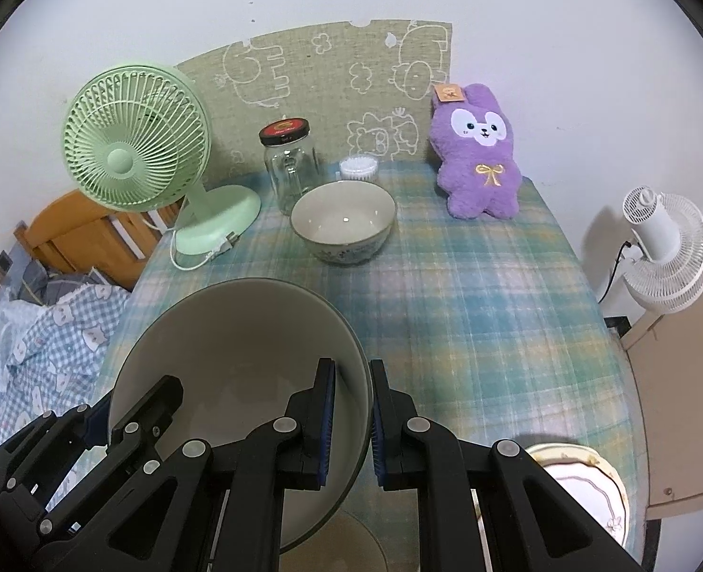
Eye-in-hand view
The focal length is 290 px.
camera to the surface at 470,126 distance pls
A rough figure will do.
0.35 m
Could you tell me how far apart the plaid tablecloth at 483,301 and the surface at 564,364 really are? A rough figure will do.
0.13 m
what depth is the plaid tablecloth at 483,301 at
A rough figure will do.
0.32 m
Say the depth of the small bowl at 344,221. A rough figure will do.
0.38 m
